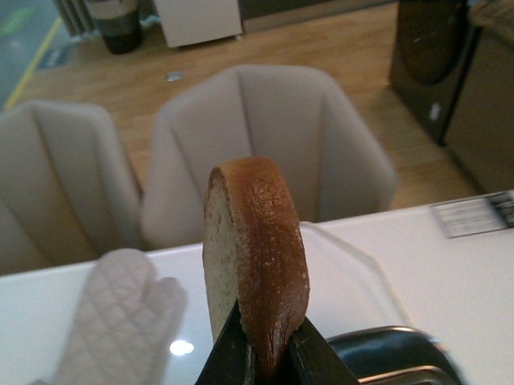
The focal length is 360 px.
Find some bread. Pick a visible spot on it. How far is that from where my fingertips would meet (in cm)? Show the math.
Where the fingertips would meet: at (263, 304), depth: about 10.0 cm
Bread: at (254, 255), depth: about 8.2 cm
Ahead = object depth - fingertip depth = 8.2 - 10.0 = -1.8 cm
Right of the fingertips: about -0.3 cm
Down from the fingertips: about -1.5 cm
Total distance = sqrt(ahead^2 + right^2 + down^2) = sqrt((-1.8)^2 + (-0.3)^2 + (-1.5)^2) = 2.4 cm
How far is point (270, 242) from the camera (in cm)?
8.3
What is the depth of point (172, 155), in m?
0.685
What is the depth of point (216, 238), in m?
0.117
